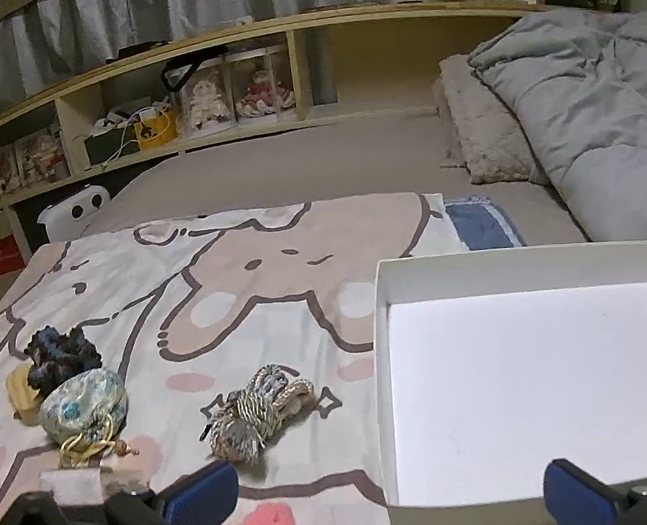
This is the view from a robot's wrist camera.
[request] Need depth of the spot at <124, 122> from the camera.
A) 51.2 in
B) 109.9 in
[reply] A
[request] How far is the white cardboard box at <519, 268> from me, looking through this camera?
A) 11.9 in
B) 17.3 in
C) 8.2 in
[reply] B
[request] Between the spot at <51, 30> and the white cardboard box at <519, 268>, how far is it?
A) 602.2 in
B) 292.1 in
C) 141.7 in
D) 68.8 in
[reply] D
[request] How far off is the spot at <323, 510> from the spot at <579, 442>?
A) 7.4 in
B) 13.8 in
[reply] A
[request] Length of the straight line joining the spot at <110, 78> and the spot at <144, 231>?
A) 72.2 in
B) 38.1 in
[reply] B
[request] Depth to the spot at <51, 30>, please.
A) 53.7 in
B) 38.0 in
[reply] A
[request] camera to the spot at <133, 280> distance pls
A) 24.7 in
B) 44.1 in
C) 78.7 in
D) 13.8 in
[reply] A
